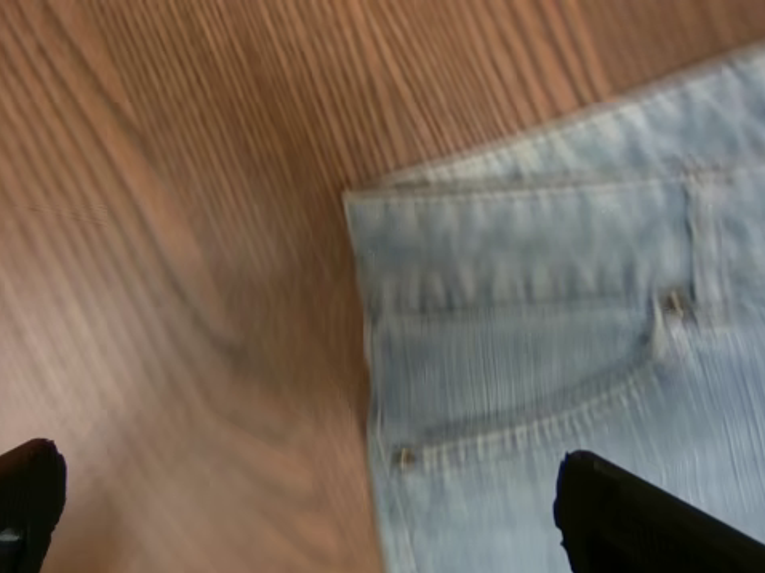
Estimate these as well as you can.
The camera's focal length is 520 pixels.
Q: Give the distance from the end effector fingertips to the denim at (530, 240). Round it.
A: 5 in
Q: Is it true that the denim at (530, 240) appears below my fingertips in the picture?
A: no
